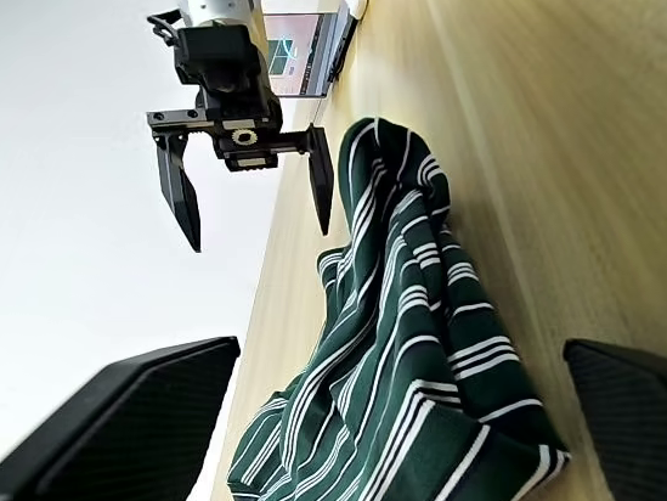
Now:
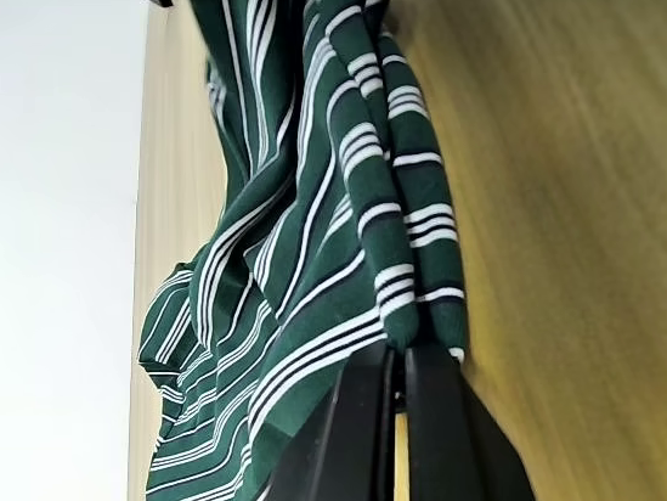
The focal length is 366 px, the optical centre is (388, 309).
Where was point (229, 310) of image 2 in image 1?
[311, 437]
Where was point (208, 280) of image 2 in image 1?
[298, 409]
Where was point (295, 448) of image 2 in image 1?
on the gripper
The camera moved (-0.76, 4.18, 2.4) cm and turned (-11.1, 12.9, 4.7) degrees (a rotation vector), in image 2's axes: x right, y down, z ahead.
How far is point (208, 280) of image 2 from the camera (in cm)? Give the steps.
Match in image 1: (298, 409)
Lens distortion: small
Without the rotation = (298, 409) rotated by (11.1, -12.9, -4.7) degrees = (215, 351)
Shift in y = 351 - 280 = 71 px
Pixels from centre = 351 - 309 = 42 px
Depth = (focal length · move down - pixels from centre · move ahead) / shift = (366 · 4.18 - 42 · 2.4) / 71 = (1529.88 - 100.8) / 71 = 1429.08 / 71 = 20.1 cm
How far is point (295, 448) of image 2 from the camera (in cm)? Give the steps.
Match in image 1: it moves with the camera, so can't triangulate
Depth by eye ≈ 6.2 cm
